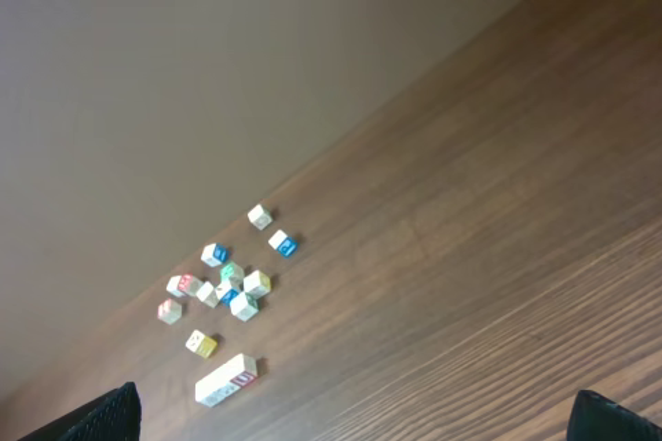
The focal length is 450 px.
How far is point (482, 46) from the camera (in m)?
0.793
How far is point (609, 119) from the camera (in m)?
0.556
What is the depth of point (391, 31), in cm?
77.0
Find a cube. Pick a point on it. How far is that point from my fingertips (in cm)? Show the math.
Where the fingertips would meet: at (352, 411), depth ≈ 9.5 cm
Cube: at (234, 376), depth ≈ 62.1 cm
Ahead = object depth - fingertip depth = 62.1 - 9.5 = 52.6 cm
Right of the fingertips ≈ -16.6 cm
Down from the fingertips ≈ 14.6 cm
Straight-line distance = sqrt(ahead^2 + right^2 + down^2) = sqrt(52.6^2 + (-16.6)^2 + 14.6^2) = 57.1 cm
